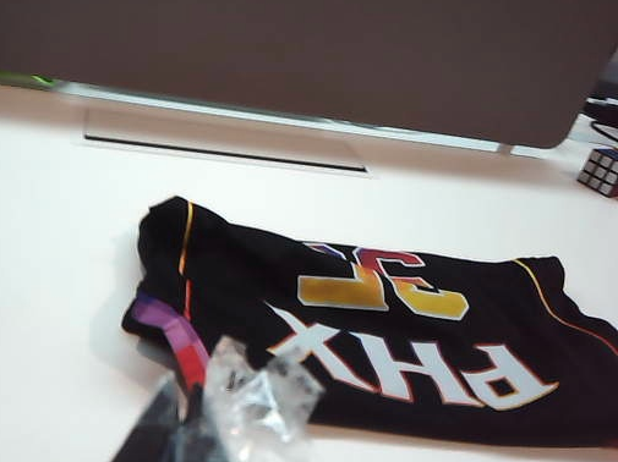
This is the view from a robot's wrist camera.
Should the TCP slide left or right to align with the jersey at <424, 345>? right
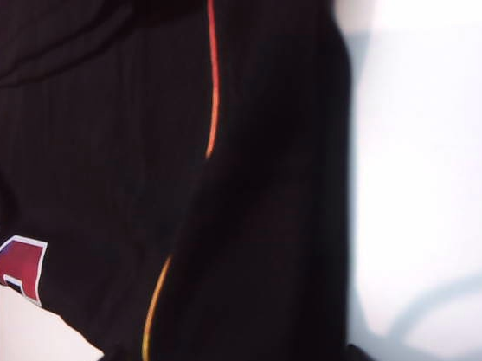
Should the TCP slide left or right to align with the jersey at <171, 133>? left
